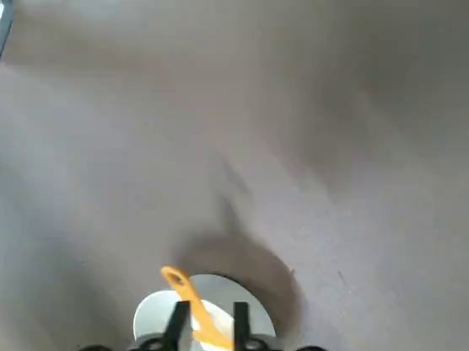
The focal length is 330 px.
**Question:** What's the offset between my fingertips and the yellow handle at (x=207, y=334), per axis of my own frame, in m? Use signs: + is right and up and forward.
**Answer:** (-0.008, -0.046, 0.068)

